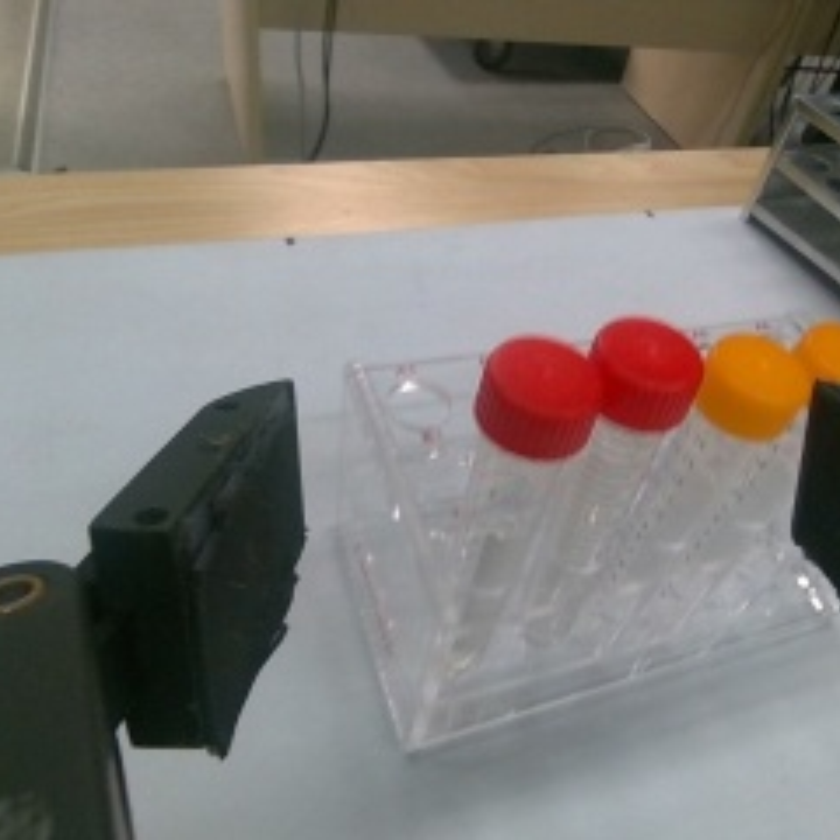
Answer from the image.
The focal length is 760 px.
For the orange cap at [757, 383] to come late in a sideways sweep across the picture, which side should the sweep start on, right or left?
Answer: left
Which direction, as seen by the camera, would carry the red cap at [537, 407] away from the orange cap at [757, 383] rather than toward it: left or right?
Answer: left
